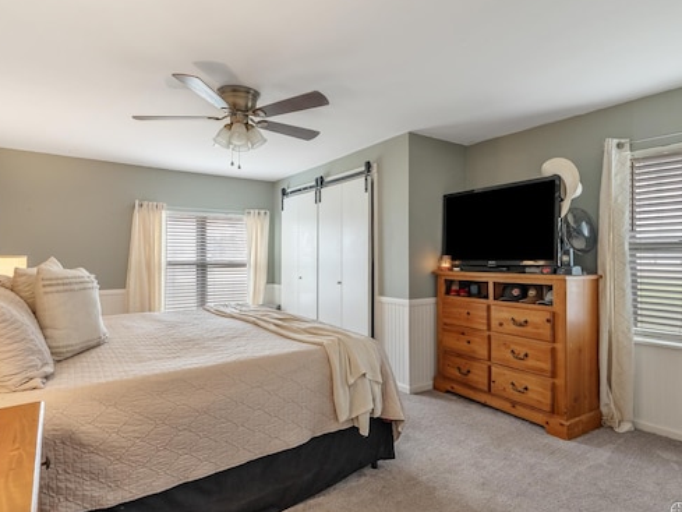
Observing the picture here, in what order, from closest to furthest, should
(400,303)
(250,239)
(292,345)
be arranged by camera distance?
1. (292,345)
2. (400,303)
3. (250,239)

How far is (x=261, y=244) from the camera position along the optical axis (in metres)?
5.61

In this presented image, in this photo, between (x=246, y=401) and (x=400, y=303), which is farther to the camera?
(x=400, y=303)

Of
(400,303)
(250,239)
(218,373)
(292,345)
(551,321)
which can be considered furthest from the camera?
(250,239)

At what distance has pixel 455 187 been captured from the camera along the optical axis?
405cm

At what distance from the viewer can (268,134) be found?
3.68m

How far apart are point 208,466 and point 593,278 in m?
2.84

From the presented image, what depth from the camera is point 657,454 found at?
2.54m

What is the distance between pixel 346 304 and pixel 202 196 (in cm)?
245

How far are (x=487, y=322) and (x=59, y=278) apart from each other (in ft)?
9.66

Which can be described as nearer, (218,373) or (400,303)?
(218,373)

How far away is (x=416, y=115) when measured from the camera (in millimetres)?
3223

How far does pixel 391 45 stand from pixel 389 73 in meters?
0.32

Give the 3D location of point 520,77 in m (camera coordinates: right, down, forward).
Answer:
(1.15, -1.14, 2.57)

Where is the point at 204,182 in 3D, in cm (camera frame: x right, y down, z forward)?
(-179, -97, 522)

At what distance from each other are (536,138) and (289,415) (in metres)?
3.12

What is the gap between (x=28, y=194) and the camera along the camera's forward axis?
4.16 metres

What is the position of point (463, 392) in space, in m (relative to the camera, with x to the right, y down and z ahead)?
(1.06, 1.18, 3.49)

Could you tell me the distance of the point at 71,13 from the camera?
1.85 m

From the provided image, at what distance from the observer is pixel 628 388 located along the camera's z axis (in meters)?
2.89

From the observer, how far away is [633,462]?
244 centimetres

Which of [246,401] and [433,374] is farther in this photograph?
[433,374]

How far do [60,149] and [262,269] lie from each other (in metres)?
2.67
